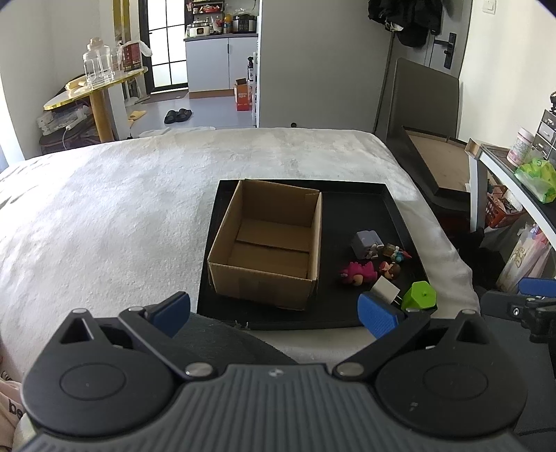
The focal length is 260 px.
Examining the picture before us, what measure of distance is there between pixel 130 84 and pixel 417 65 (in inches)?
120.10

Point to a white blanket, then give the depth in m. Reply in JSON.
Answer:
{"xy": [122, 209], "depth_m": 0.539}

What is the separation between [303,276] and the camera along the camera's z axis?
419mm

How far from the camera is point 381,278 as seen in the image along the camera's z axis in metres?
0.41

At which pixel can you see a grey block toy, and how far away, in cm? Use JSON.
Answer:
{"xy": [365, 243], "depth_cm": 43.7}

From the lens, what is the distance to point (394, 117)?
865mm

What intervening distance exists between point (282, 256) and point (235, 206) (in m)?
0.12

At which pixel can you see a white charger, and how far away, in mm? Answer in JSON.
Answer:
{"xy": [386, 289], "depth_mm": 401}

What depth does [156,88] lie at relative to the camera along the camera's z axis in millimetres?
2682

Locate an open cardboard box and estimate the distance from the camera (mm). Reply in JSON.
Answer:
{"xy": [268, 243], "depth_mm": 463}

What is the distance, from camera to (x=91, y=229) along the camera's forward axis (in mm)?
490

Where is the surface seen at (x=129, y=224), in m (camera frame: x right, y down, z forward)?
(-0.316, -0.018, 0.503)

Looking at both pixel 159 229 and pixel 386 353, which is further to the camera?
pixel 159 229

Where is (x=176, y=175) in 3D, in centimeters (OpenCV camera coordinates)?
(-26.2, -15.2, 64.6)

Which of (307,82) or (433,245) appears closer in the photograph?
(433,245)

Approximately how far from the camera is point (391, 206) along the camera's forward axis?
54.3 cm

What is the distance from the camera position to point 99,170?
678 mm

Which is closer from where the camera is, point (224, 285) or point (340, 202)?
point (224, 285)

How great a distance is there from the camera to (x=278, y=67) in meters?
1.42

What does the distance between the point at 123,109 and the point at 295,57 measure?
4.338 feet

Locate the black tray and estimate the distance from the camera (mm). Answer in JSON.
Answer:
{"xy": [365, 200], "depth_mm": 576}

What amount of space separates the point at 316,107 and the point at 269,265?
1542 millimetres
